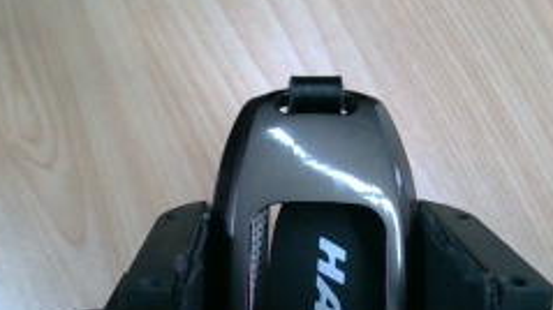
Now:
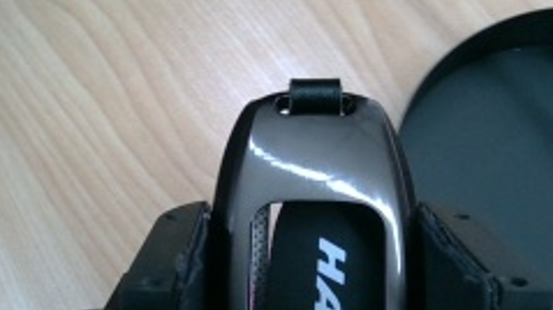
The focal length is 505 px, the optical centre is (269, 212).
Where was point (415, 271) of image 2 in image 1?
on the gripper
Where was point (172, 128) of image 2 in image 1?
hidden
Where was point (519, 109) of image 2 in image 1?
out of view
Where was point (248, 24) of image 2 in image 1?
[468, 36]
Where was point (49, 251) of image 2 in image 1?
hidden
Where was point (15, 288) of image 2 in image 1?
hidden
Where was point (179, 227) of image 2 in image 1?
on the gripper
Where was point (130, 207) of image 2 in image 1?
hidden
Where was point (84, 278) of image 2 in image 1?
hidden
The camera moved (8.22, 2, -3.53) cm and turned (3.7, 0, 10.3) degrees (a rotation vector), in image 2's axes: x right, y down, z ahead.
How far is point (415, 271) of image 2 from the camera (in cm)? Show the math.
In image 1: it moves with the camera, so can't triangulate
Estimated depth ≈ 8.7 cm
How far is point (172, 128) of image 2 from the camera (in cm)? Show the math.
In image 1: hidden, so can't triangulate
Estimated depth ≈ 24.5 cm
